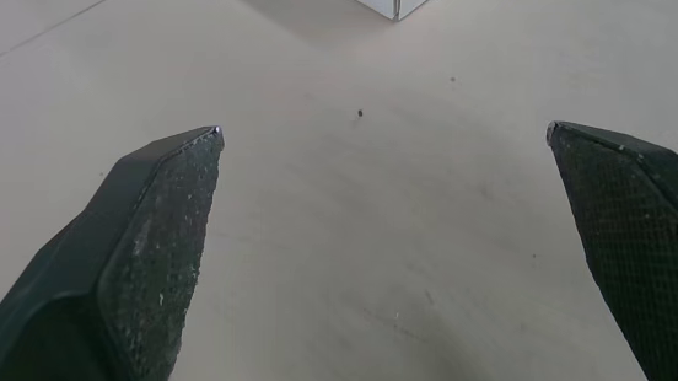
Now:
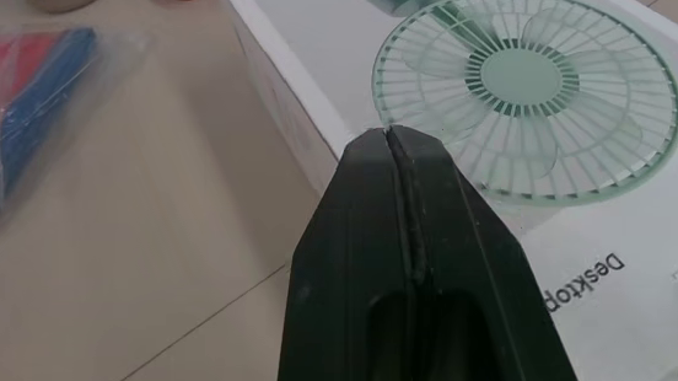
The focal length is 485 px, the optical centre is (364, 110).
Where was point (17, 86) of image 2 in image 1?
out of view
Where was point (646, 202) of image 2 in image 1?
out of view
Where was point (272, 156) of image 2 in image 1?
out of view
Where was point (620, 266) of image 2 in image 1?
out of view
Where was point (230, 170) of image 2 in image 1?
out of view
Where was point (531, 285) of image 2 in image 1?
on the gripper
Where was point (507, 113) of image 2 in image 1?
out of view
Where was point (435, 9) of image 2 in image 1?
out of view
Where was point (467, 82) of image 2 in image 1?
out of view
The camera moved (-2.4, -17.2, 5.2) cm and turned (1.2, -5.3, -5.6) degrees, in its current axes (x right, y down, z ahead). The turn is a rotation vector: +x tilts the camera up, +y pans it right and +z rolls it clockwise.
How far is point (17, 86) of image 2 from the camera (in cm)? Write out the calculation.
Same point in image 1: out of view, so can't triangulate
Estimated depth ≈ 31.3 cm
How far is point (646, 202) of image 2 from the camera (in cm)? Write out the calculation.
Same point in image 1: out of view, so can't triangulate
Estimated depth ≈ 14.9 cm
